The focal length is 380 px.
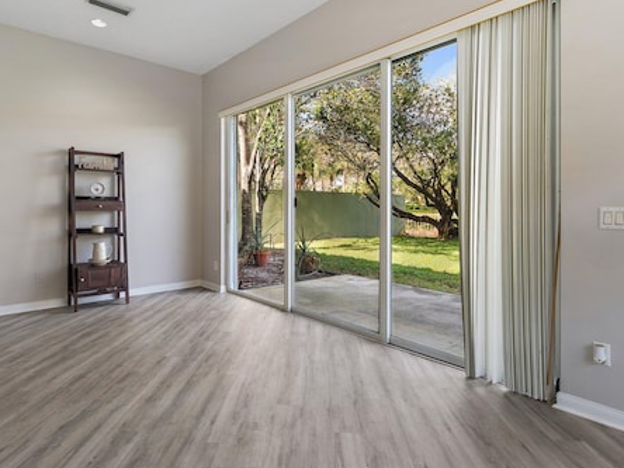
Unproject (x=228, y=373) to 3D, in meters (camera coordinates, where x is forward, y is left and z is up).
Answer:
(2.56, 0.58, -0.94)

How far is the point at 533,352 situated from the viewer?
7.44ft

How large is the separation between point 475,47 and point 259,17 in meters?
2.19

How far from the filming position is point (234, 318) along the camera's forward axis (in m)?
3.81

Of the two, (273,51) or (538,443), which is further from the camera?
(273,51)

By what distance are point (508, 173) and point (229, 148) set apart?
3.46m

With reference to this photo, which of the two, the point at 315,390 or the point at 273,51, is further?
the point at 273,51

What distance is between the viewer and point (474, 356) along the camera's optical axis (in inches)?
98.8

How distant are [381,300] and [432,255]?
55 cm

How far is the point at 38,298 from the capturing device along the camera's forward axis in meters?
3.92

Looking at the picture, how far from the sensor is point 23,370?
249 centimetres

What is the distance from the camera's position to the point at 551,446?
6.10 ft

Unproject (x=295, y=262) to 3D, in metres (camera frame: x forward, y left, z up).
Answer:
(4.02, 0.19, -0.29)

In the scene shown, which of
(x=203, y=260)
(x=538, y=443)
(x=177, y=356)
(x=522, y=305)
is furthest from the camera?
(x=203, y=260)

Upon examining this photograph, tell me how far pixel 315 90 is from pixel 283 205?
123cm

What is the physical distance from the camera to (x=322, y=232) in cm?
380

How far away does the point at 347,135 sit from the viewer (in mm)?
3477

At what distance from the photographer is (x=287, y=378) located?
2.50 m

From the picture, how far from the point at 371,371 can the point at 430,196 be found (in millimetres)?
1357

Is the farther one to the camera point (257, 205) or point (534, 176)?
point (257, 205)

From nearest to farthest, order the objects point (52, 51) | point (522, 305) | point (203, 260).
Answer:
1. point (522, 305)
2. point (52, 51)
3. point (203, 260)

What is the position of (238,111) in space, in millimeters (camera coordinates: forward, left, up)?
(4528, 928, 1525)

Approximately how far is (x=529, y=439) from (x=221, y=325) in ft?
8.32
